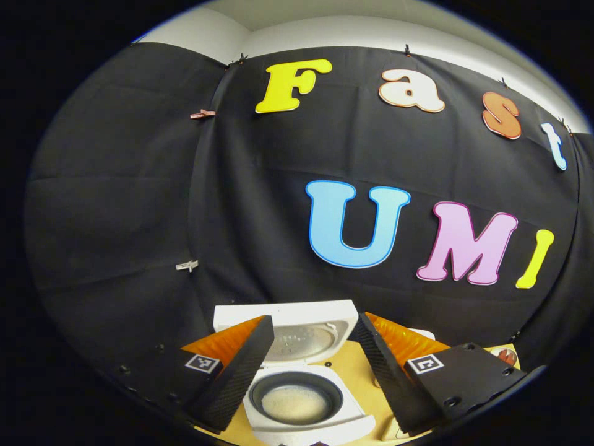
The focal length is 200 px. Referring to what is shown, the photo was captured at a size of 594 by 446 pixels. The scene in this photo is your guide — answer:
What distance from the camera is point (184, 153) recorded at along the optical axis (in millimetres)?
691

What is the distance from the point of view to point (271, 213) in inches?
28.49

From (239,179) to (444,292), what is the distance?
89.7 centimetres

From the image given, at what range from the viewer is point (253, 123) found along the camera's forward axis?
0.708 meters

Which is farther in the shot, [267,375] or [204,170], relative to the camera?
[204,170]

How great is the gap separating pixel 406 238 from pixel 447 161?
1.052 ft

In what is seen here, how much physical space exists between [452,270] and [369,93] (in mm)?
755

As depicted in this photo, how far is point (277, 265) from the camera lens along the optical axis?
72.5 cm

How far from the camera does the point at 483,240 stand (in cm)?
43.2

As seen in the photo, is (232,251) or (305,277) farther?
(232,251)

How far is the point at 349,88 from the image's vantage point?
1.792 ft

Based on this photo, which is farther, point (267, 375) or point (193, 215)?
point (193, 215)

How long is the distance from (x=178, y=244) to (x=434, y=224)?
0.973m

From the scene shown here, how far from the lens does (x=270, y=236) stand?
724 mm

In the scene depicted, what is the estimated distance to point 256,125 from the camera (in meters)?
0.706

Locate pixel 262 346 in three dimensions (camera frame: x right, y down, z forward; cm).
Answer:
(-2.7, 9.9, 11.4)

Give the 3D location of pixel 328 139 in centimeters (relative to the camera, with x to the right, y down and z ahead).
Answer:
(10.2, -32.2, 61.2)

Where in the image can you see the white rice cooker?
(313, 427)
